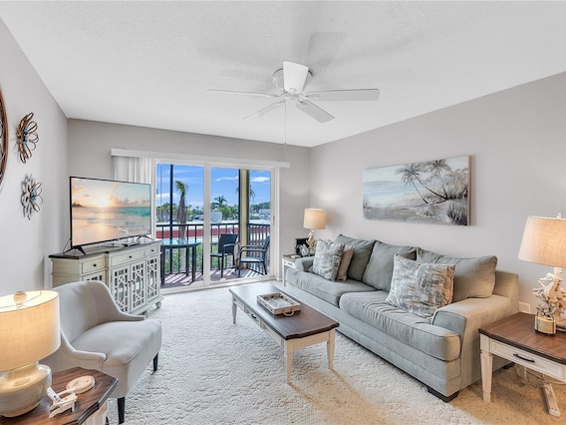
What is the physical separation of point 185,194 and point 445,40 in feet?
12.5

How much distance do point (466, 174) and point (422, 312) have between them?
4.98 feet

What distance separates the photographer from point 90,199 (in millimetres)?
2985

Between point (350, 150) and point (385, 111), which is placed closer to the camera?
point (385, 111)

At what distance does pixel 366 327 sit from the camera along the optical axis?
268 centimetres

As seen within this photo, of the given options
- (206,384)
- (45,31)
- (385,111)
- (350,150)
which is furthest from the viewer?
(350,150)

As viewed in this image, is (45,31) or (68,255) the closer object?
(45,31)

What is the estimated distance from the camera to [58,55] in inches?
79.4

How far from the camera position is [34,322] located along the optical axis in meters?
1.17

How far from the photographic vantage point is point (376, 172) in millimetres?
3922

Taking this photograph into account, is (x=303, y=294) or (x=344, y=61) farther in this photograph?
(x=303, y=294)

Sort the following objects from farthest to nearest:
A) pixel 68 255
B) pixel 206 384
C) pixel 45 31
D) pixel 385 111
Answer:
pixel 385 111 → pixel 68 255 → pixel 206 384 → pixel 45 31

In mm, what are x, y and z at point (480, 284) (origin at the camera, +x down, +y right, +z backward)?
(629, 1719, -2473)

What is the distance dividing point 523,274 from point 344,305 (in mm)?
1609

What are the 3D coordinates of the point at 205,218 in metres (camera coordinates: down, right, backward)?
(0.11, -1.27, -4.55)

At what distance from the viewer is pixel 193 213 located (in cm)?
453

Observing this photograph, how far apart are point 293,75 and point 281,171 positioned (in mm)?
3185

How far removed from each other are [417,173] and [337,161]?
153cm

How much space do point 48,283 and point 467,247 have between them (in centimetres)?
429

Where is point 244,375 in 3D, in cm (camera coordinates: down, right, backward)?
(135, -32, -230)

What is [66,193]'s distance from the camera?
3482mm

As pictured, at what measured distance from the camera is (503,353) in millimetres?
1965

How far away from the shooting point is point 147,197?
3.72m
